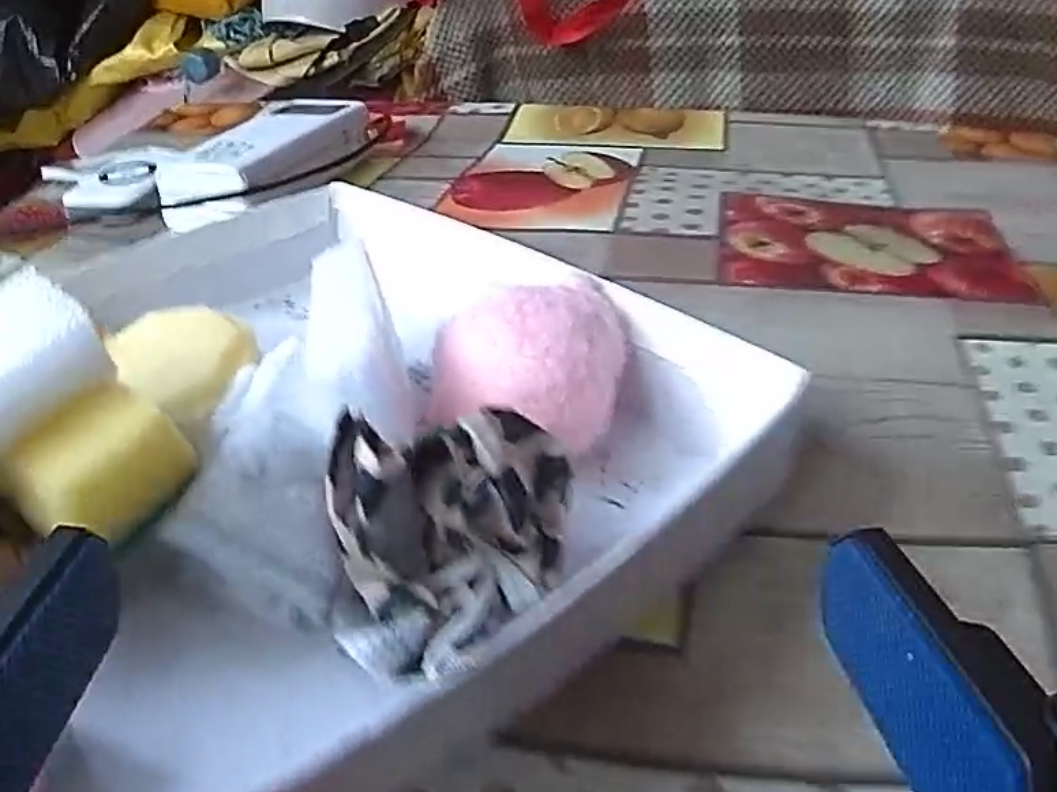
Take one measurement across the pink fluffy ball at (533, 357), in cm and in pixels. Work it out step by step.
Real size ≈ 5.7 cm
Edges: (437, 336), (620, 376)
Size in the image = √((620 - 437)² + (376 - 336)²) = 187 px
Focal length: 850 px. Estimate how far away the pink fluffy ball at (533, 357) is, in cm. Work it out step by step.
Depth = focal length · real size / size in the image = 850 · 5.7 / 187 = 25.9 cm
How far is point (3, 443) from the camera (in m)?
0.190
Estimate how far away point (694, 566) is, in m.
0.215
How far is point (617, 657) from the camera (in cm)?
19.3
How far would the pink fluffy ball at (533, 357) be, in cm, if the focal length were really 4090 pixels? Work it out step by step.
Depth = focal length · real size / size in the image = 4090 · 5.7 / 187 = 124.7 cm
